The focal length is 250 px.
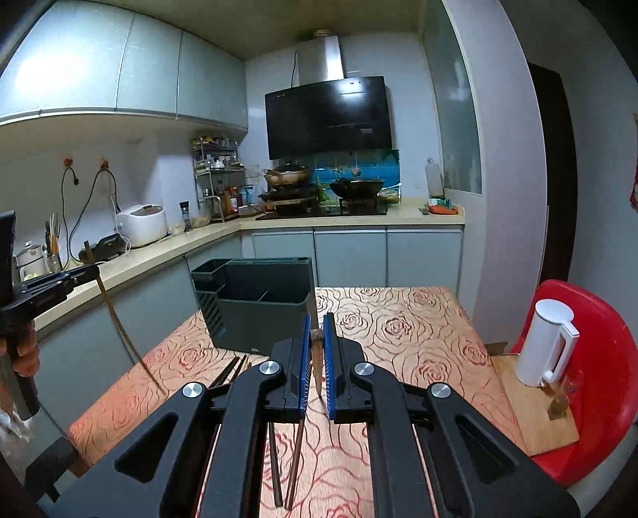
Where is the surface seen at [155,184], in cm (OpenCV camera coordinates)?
(-96.1, -46.0, 117.8)

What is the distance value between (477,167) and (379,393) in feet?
3.40

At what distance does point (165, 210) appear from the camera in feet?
4.01

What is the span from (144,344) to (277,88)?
1.85 meters

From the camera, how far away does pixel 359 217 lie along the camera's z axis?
3.826 feet

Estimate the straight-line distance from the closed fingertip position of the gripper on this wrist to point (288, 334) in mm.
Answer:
273

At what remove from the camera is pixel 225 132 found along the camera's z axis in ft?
4.97

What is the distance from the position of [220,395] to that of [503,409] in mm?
363

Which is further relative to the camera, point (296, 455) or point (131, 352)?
point (131, 352)

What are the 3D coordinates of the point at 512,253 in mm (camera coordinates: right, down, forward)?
(761, -31, 730)

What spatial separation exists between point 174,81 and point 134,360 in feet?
4.60

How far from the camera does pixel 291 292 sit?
0.41 meters

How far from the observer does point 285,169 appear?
138.6cm

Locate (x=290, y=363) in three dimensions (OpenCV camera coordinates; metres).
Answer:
(-0.009, 0.035, 0.080)

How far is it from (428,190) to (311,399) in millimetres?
1512

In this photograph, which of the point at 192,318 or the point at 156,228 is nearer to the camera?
the point at 192,318

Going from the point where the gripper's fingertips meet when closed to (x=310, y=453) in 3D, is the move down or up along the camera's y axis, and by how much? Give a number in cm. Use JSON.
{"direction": "down", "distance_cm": 18.9}

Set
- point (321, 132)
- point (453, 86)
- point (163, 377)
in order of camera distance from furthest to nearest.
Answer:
point (321, 132) → point (453, 86) → point (163, 377)

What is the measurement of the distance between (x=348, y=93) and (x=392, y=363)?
157.8 cm

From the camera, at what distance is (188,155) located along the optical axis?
4.449 feet

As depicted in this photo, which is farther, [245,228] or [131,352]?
[245,228]

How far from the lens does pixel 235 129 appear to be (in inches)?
61.66

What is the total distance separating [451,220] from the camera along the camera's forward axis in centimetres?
101.7

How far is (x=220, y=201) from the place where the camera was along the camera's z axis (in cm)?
143.4

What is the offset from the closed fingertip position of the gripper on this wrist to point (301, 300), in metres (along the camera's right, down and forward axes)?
(-0.027, 0.028, 0.277)

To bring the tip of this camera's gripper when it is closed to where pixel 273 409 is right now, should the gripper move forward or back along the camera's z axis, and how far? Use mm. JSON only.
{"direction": "back", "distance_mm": 67}

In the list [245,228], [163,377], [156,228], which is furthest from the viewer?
[245,228]
